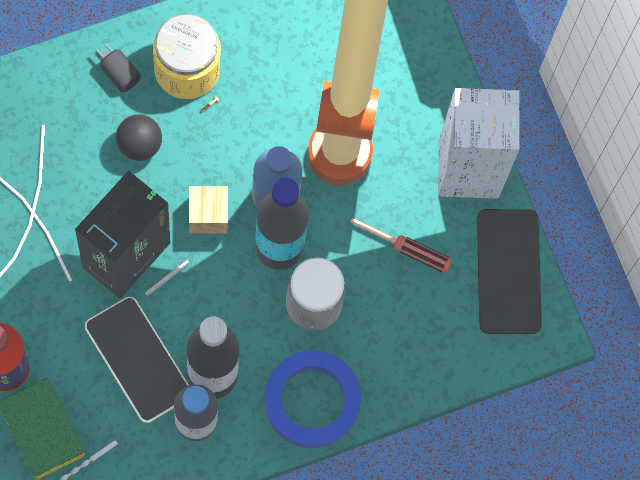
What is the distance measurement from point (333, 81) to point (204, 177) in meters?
0.281

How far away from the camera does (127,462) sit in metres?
2.689

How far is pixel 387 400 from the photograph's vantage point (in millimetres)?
2725

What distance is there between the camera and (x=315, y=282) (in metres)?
2.655

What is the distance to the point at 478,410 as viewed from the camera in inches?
143.39

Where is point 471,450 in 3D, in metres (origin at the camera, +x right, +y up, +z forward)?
(0.242, -0.336, 3.624)

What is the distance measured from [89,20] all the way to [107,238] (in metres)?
1.269

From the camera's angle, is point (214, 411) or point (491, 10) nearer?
point (214, 411)

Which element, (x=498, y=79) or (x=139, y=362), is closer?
(x=139, y=362)

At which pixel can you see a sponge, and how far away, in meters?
[41,428], 2.669 meters

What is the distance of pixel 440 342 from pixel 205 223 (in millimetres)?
318

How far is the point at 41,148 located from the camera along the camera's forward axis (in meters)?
2.786

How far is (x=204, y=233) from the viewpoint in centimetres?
277.1

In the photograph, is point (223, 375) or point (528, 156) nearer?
point (223, 375)

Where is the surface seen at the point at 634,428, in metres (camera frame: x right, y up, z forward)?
(0.505, -0.303, 3.647)

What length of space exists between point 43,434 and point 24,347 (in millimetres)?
105

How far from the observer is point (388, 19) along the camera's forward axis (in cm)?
285.8

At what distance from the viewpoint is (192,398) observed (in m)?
2.586
